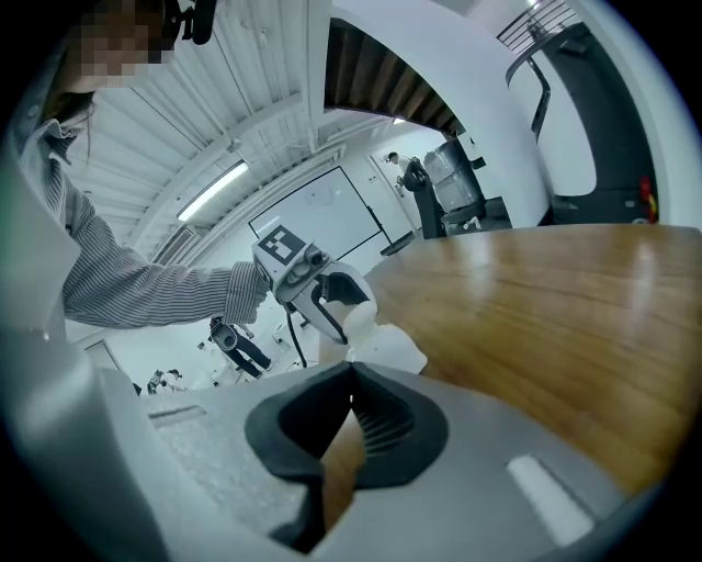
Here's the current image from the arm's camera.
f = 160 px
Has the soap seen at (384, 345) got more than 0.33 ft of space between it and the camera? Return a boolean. true
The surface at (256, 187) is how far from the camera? 9.0 ft
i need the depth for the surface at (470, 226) 4.7 ft
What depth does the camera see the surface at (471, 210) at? 5.6 ft
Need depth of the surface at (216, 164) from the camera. 5.3 ft
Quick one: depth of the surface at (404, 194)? 11.1 ft
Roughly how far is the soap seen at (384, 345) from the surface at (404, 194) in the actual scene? 12.8 ft
